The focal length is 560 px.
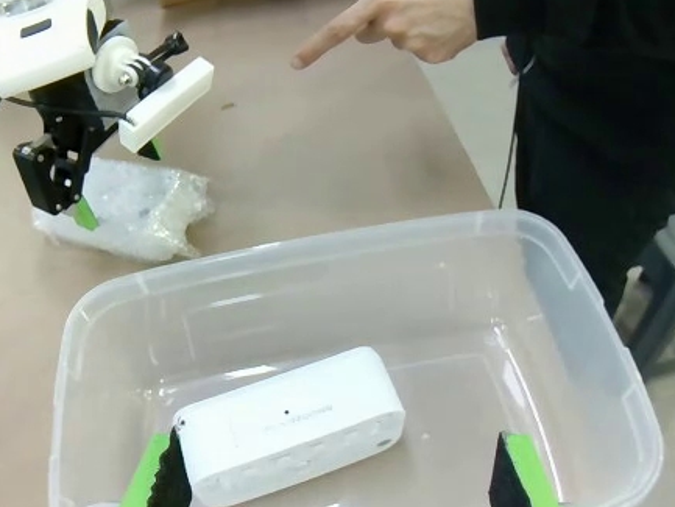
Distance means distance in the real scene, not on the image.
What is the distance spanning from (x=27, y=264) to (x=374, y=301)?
0.35m

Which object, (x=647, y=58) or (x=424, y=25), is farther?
(x=647, y=58)

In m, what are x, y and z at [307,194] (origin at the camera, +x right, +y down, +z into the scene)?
(-0.028, -0.057, 0.538)

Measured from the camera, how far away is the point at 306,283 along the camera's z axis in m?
0.38

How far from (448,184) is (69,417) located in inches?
15.53

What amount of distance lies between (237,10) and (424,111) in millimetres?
407

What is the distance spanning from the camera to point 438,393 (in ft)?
1.30

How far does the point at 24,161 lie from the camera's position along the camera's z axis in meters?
0.37

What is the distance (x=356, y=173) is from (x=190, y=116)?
22.8 cm

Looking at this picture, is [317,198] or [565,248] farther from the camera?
[317,198]

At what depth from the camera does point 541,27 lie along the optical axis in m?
0.40

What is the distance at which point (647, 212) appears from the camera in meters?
0.64

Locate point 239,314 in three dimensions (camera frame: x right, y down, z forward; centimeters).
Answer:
(-6.8, 4.2, 38.4)

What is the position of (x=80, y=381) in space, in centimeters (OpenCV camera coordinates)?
(-15.7, 7.7, 31.3)

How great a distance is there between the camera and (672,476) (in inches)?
46.11

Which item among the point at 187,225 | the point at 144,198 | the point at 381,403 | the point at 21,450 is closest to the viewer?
the point at 381,403

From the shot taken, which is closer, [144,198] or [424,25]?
[424,25]

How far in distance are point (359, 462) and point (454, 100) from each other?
6.542ft

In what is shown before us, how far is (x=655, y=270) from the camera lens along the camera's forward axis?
115.1cm

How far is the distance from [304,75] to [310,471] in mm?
503

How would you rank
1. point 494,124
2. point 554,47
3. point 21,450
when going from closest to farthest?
point 21,450 < point 554,47 < point 494,124

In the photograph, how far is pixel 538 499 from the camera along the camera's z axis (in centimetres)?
10.2

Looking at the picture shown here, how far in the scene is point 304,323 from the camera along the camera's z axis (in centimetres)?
40.2
